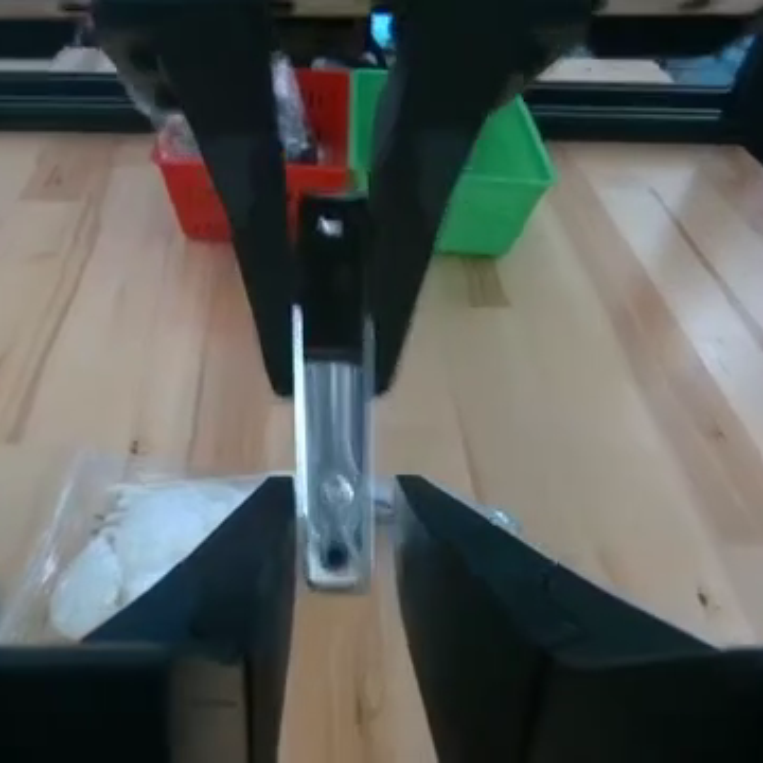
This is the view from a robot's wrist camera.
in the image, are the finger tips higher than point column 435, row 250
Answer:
No.
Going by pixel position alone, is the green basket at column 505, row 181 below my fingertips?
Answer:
No.
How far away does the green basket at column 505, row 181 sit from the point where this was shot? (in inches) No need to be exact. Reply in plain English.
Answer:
The depth is 15 inches.
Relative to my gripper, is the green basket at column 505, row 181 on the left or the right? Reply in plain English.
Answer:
Looks like right.
